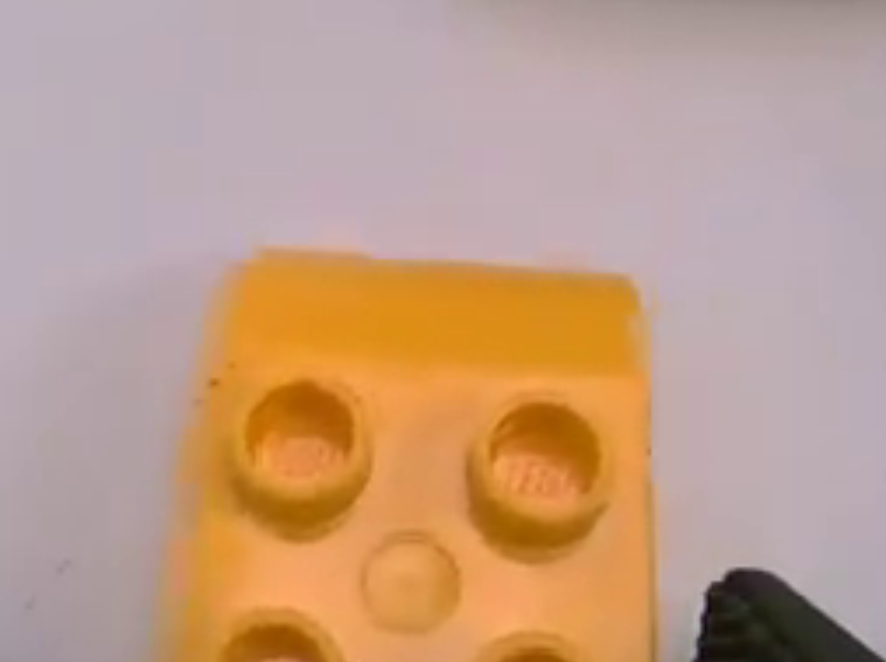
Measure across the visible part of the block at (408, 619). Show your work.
Actual size ≈ 3.1 cm
Edges: (162, 619), (653, 619)
Size in pixels = 653 − 162 = 491 px
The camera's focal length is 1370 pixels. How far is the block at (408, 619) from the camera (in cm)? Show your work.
Depth = focal length × actual size ÷ size in pixels = 1370 × 3.1 ÷ 491 = 8.6 cm
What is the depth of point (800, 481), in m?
0.113
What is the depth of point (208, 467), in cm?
9.4
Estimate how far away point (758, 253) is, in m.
0.124
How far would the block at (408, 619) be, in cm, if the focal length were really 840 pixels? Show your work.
Depth = focal length × actual size ÷ size in pixels = 840 × 3.1 ÷ 491 = 5.3 cm
